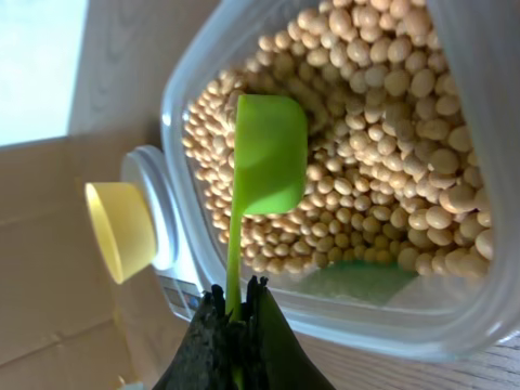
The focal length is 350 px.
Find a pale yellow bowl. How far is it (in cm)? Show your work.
Pixel: (117, 206)
Endpoints: (110, 183), (136, 271)
Apparent size = sqrt((136 - 110)^2 + (271 - 183)^2) = 92 px
Actual size: about 9.9 cm
Depth = focal length * actual size / apparent size = 350 * 9.9 / 92 = 37.7 cm
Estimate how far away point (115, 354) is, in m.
1.104
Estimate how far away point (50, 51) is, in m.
0.630
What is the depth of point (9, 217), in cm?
101.9
